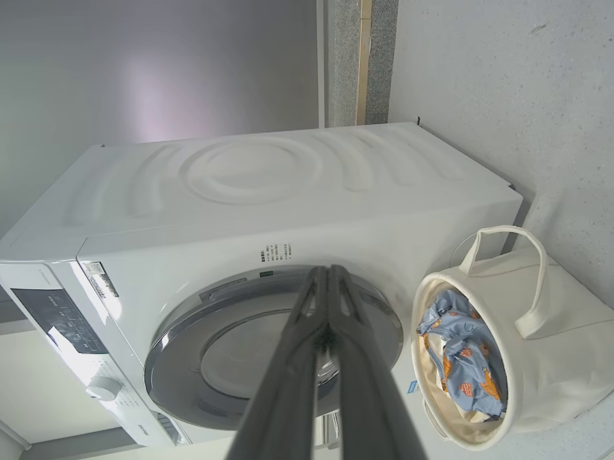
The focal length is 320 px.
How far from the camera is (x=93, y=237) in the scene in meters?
0.450

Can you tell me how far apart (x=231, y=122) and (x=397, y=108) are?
638mm

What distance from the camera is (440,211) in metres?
0.496

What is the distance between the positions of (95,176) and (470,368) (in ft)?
2.280

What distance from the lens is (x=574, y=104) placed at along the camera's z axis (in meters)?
0.434

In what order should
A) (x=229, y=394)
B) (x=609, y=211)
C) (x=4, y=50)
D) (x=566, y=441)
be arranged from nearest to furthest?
(x=609, y=211) < (x=566, y=441) < (x=229, y=394) < (x=4, y=50)

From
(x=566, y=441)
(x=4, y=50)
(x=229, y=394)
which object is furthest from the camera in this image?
(x=4, y=50)

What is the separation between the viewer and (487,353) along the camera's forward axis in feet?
1.344

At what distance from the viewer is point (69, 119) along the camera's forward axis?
1.119m

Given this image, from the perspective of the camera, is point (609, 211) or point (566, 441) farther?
point (566, 441)

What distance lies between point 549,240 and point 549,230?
1.8 centimetres

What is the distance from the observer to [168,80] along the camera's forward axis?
3.703 feet

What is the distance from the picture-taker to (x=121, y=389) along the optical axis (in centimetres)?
60.8

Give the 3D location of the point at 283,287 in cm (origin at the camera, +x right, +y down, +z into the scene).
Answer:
(-3.5, 8.6, 46.9)

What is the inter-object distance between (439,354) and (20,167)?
147.1 cm

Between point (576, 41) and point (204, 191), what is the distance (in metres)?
0.606

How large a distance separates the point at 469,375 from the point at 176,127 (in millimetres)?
1217

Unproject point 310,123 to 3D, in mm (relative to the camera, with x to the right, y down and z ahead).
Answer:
(11, -443, 1312)

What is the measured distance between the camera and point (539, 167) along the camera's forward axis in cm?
50.9

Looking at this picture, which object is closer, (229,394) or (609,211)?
(609,211)

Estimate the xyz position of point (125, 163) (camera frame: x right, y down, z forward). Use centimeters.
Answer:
(-35.6, -13.1, 63.5)

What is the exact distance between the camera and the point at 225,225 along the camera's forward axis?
0.459 metres

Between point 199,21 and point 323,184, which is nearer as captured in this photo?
point 323,184
